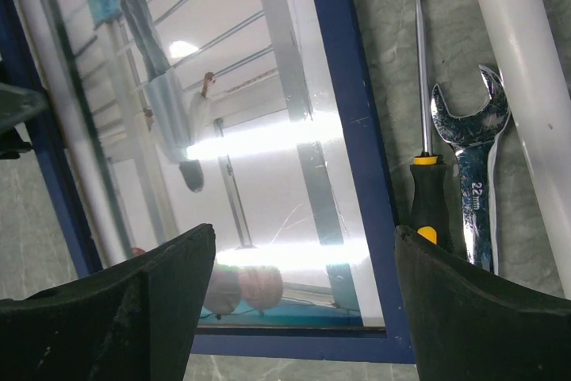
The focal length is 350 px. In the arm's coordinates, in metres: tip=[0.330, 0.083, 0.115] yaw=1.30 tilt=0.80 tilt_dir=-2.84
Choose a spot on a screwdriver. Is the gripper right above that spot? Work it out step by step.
Screwdriver: pixel (427, 168)
Spot straight below the gripper: (376, 189)
Gap right in the image: about 0.033 m
Gap up in the image: about 0.017 m
Image right, in the arm's axes = (cos(yaw), sin(yaw)) = (cos(1.30), sin(1.30)) = (0.267, 0.964)
Image up, in the arm's axes = (-sin(yaw), cos(yaw)) = (-0.964, 0.267)
Move = gap right * image right + gap up * image up = 0.033 * (0.267, 0.964) + 0.017 * (-0.964, 0.267) = (-0.008, 0.036) m
Target = tip + move = (0.330, 0.083) + (-0.008, 0.036) = (0.322, 0.119) m
Distance to move = sqrt((-0.008)^2 + 0.036^2) = 0.037 m
Lined up (within 0.02 m)? 0.037 >= 0.02, so no
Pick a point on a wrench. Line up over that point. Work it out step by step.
Wrench: pixel (472, 131)
Spot straight below the gripper: (376, 189)
Gap right in the image: about 0.054 m
Gap up in the image: about 0.039 m
Image right, in the arm's axes = (cos(yaw), sin(yaw)) = (cos(1.30), sin(1.30)) = (0.267, 0.964)
Image up, in the arm's axes = (-sin(yaw), cos(yaw)) = (-0.964, 0.267)
Move = gap right * image right + gap up * image up = 0.054 * (0.267, 0.964) + 0.039 * (-0.964, 0.267) = (-0.023, 0.062) m
Target = tip + move = (0.330, 0.083) + (-0.023, 0.062) = (0.307, 0.145) m
Distance to move = sqrt((-0.023)^2 + 0.062^2) = 0.066 m
Lined up already (within 0.02 m)? 0.066 >= 0.02, so no
